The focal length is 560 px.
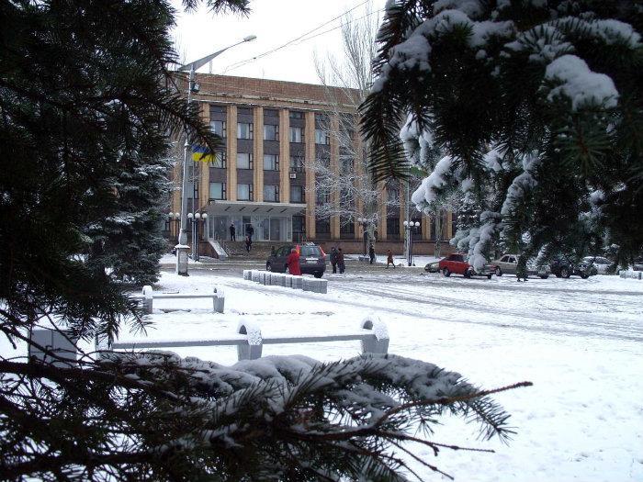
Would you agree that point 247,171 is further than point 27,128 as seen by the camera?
Yes

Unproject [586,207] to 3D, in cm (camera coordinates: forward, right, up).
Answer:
(325, 153, 19)

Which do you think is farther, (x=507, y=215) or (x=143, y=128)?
(x=507, y=215)

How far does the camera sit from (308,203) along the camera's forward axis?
174 ft

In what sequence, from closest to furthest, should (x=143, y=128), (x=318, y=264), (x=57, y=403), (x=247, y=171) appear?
(x=57, y=403) → (x=143, y=128) → (x=318, y=264) → (x=247, y=171)

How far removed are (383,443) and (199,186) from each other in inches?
1903

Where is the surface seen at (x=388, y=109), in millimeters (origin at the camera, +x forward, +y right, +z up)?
(1451, 172, 339)

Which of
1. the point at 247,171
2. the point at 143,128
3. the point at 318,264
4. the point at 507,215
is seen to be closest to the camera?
the point at 143,128

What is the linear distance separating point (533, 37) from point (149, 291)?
11073mm

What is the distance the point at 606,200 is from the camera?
3238 mm

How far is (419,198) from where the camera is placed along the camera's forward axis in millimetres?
3486

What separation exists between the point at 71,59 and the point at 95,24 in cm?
18

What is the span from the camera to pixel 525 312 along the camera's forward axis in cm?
1526

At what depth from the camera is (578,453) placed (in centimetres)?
460

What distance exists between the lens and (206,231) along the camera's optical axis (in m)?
49.5

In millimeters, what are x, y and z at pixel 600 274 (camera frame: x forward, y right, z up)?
(33500, 16623, -1972)

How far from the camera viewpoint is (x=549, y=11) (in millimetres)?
1354

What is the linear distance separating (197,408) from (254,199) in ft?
167

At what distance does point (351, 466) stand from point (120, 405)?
2.02 feet

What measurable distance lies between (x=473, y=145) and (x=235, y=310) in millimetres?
12037

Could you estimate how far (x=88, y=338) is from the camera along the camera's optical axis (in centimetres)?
193

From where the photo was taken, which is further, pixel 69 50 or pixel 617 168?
pixel 617 168

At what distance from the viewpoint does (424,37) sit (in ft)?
4.37
